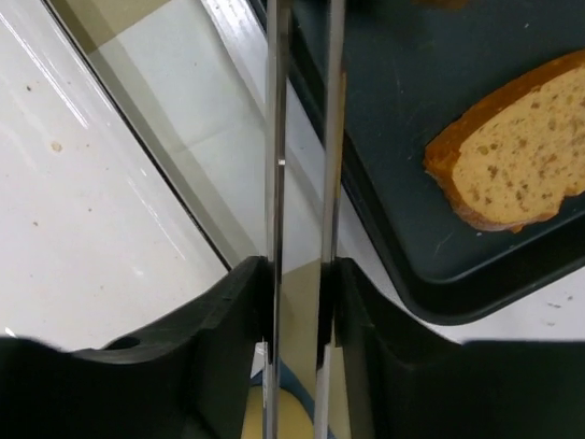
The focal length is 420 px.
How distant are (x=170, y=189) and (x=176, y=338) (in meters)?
0.13

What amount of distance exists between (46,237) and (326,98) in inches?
5.97

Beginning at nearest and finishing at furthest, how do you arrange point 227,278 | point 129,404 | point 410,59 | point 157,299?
1. point 129,404
2. point 227,278
3. point 410,59
4. point 157,299

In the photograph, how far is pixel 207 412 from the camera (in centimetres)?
8.0

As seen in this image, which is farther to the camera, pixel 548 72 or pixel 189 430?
pixel 548 72

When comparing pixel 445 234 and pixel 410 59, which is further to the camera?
pixel 445 234

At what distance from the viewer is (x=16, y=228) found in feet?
0.68

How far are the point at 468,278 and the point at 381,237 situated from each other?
2.84 inches

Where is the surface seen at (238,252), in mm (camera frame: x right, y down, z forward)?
(-28, 17, 221)

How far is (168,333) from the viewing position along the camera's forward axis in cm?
8.3

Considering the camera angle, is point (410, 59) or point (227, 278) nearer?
point (227, 278)

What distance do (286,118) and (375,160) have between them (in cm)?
5.3

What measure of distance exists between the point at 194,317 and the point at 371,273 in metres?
0.17

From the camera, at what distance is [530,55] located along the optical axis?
8.15 inches

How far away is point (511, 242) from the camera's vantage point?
247 mm

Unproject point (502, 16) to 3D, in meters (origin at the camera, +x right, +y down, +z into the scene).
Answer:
(0.104, -0.100, 0.199)

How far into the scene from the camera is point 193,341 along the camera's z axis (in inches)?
3.07

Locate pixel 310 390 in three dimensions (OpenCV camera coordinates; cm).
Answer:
(1.1, 10.6, 26.5)

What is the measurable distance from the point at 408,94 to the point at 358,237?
0.264ft

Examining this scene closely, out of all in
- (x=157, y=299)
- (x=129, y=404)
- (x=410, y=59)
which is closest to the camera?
(x=129, y=404)

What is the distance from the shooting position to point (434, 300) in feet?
0.80

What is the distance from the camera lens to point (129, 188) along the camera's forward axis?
0.20 metres

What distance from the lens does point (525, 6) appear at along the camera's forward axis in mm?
198
